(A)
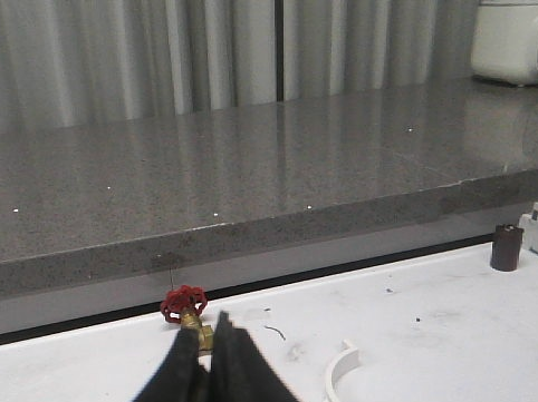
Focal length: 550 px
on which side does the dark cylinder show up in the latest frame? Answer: right
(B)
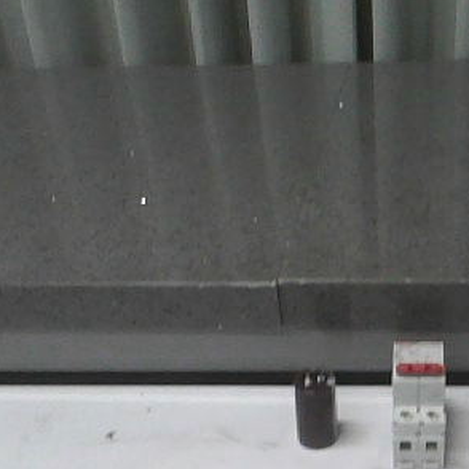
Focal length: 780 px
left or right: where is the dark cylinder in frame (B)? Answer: right
